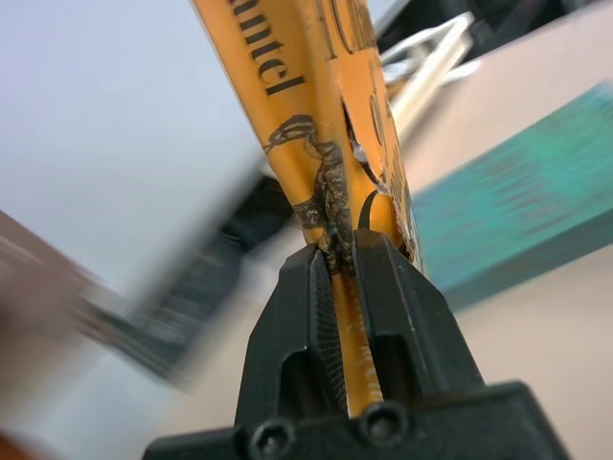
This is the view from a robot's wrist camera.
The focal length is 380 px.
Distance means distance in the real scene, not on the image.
point-to-point distance point [361, 66]–point [286, 333] - 3.6 in
measured depth of point [243, 374] - 2.5 in
Distance (point [243, 374], point [281, 36]) - 2.9 in
dist point [389, 251] to point [402, 288] - 0.5 in
more distant of point [361, 66] / point [402, 288] - point [361, 66]
estimated depth of point [313, 261] - 3.5 in
